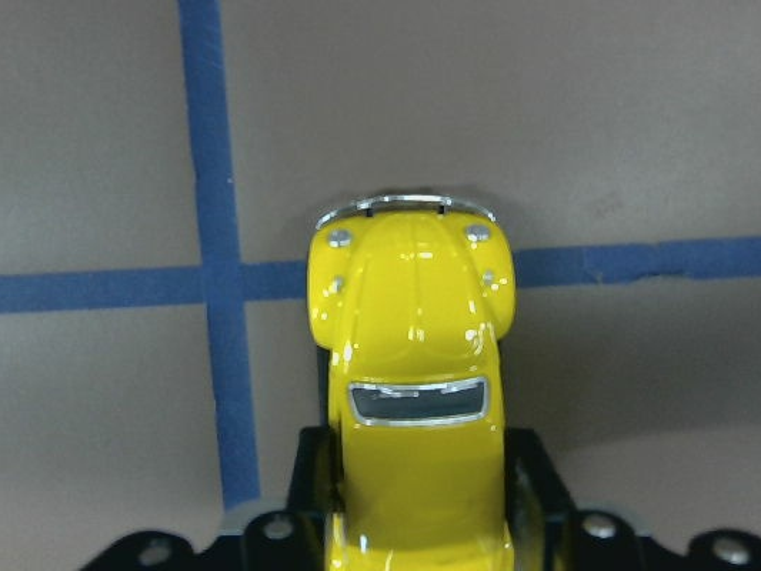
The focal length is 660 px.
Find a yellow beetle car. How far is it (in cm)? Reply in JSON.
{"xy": [411, 274], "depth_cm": 14.4}
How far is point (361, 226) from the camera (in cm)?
15.3
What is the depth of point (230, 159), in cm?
16.8
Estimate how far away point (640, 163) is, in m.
0.169
